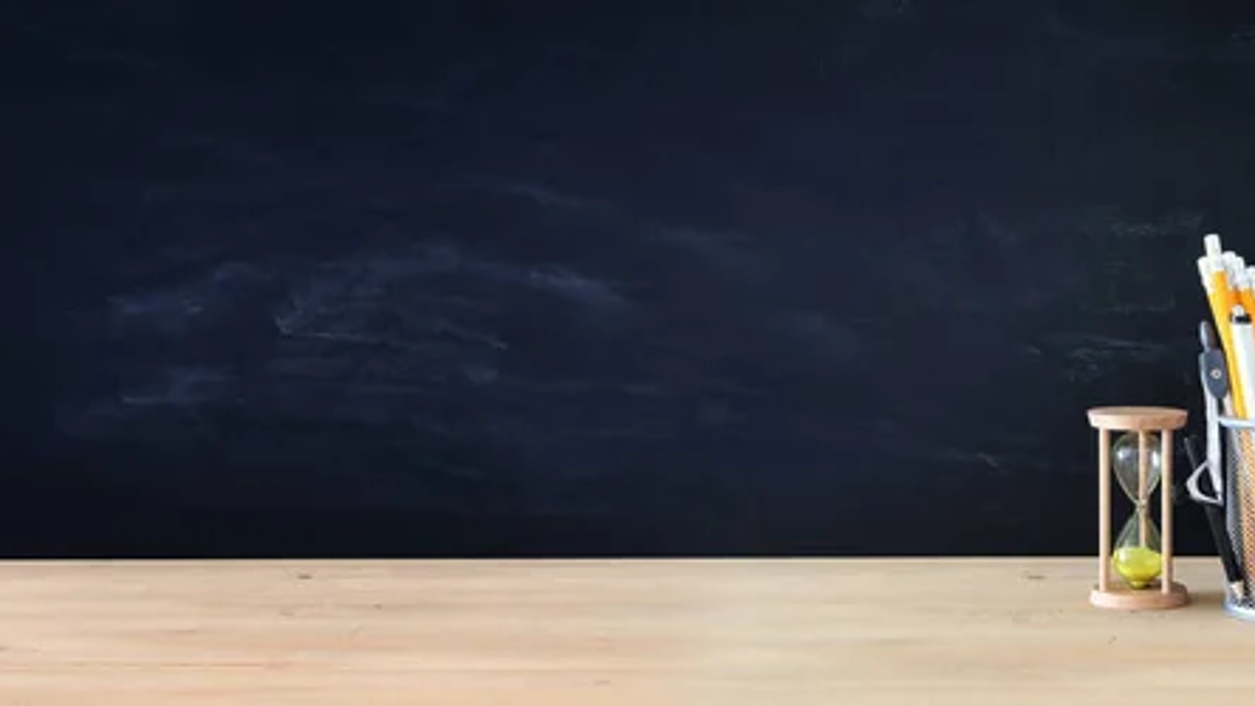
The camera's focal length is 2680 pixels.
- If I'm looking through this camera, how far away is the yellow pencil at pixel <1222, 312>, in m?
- approximately 1.28 metres
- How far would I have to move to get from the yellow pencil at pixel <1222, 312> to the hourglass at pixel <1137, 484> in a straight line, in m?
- approximately 0.10 metres
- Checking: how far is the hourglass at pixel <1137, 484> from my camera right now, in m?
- approximately 1.33 metres
